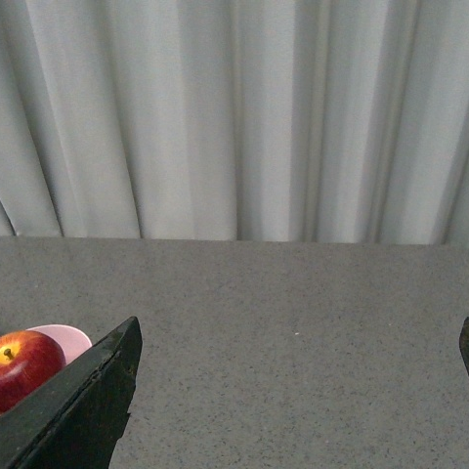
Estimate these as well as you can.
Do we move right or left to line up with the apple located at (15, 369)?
left
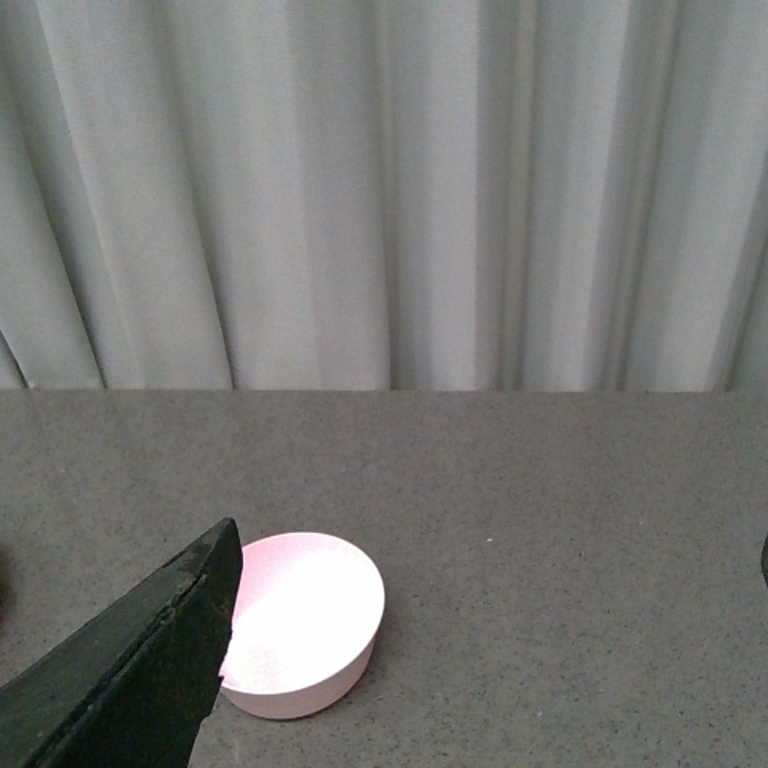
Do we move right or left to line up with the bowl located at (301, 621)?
left
